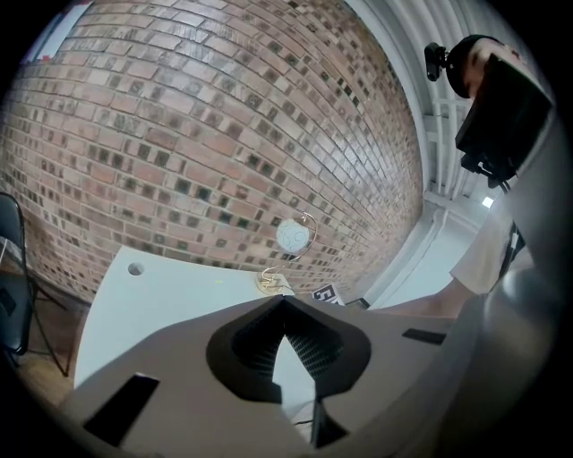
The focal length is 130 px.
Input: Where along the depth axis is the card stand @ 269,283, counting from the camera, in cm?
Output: approx. 64.0 centimetres
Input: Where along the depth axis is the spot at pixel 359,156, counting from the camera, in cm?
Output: approx. 66.5 centimetres
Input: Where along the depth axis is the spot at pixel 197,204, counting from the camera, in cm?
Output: approx. 45.0 centimetres
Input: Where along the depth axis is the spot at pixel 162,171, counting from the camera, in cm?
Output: approx. 34.3 centimetres
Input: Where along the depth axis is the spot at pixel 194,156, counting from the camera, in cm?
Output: approx. 37.2 centimetres
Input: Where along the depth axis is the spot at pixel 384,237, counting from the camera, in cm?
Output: approx. 143.5 centimetres
